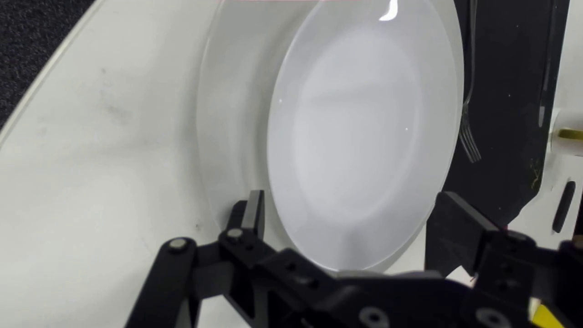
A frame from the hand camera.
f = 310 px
Input: Give me the depth of the smaller plate at 360,137.
Output: 21.9 cm
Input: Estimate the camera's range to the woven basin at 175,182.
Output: This image doesn't seem to have a woven basin in it.
Input: which one is more distant the spot at 365,201 or the larger plate at 232,114
Output: The spot at 365,201
